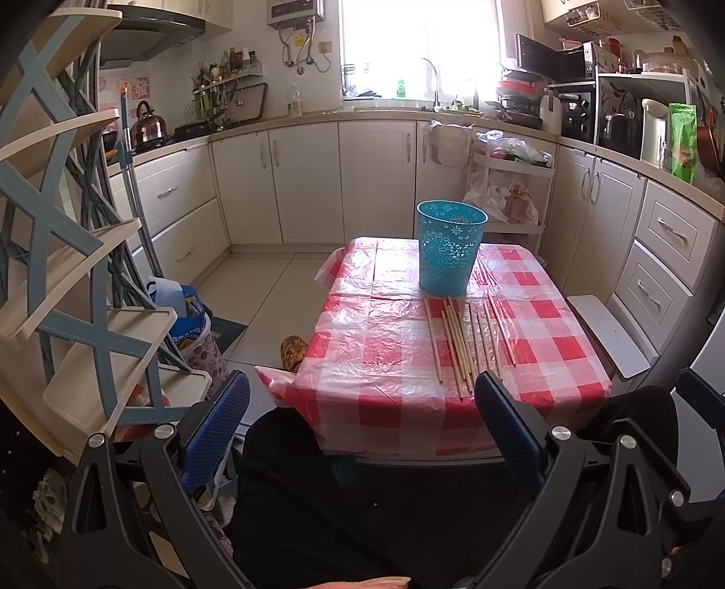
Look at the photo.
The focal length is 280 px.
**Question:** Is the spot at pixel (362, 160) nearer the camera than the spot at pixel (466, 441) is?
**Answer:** No.

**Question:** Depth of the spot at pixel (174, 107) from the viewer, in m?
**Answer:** 1.33

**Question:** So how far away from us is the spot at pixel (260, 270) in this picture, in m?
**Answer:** 1.49

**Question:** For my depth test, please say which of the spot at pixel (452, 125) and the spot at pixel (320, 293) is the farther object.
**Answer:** spot at pixel (320, 293)

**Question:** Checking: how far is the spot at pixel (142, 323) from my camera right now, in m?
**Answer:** 0.36

